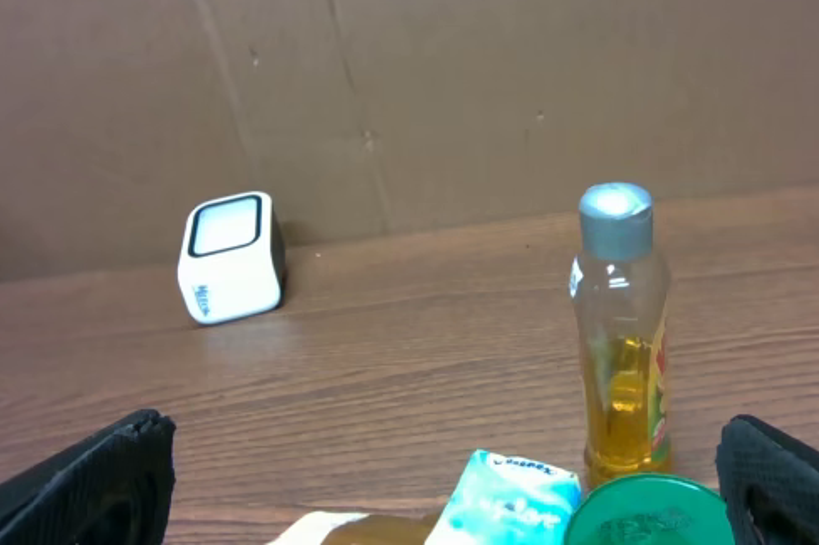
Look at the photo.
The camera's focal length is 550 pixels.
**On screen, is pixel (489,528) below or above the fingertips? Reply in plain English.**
Pixel (489,528) appears below the fingertips in the frame.

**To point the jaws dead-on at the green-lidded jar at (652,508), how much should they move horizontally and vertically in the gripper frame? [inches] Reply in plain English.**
Jog 2.7 inches to the right and 3.7 inches down.

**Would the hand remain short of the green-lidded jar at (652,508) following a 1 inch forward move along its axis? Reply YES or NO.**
YES

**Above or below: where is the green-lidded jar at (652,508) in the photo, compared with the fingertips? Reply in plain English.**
In the photo, the green-lidded jar at (652,508) is below the fingertips.

